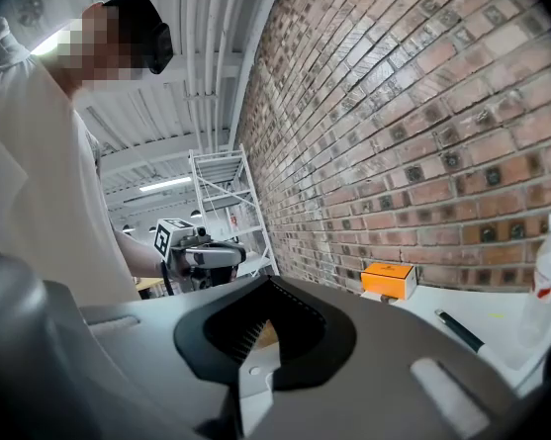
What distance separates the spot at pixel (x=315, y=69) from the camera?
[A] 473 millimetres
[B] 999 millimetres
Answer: [A] 473 millimetres
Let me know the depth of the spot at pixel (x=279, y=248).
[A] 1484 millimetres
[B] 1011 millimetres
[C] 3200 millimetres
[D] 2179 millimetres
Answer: [A] 1484 millimetres
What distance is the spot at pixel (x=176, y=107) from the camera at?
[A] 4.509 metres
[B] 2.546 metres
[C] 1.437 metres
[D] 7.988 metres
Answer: [C] 1.437 metres
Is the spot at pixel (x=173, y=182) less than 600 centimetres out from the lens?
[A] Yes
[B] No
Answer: [A] Yes
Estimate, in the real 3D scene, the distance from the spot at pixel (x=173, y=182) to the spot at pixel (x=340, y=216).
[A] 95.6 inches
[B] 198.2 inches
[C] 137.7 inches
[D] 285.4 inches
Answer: [C] 137.7 inches
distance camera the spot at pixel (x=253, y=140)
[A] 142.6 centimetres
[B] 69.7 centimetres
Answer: [A] 142.6 centimetres
